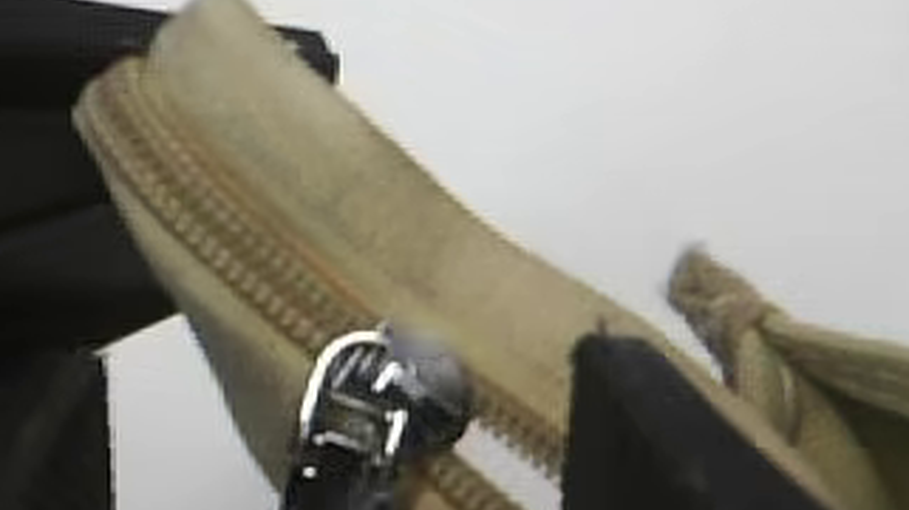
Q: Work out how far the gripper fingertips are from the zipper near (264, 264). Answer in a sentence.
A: Measured from the fingertips, the zipper near (264, 264) is 1.9 centimetres away.
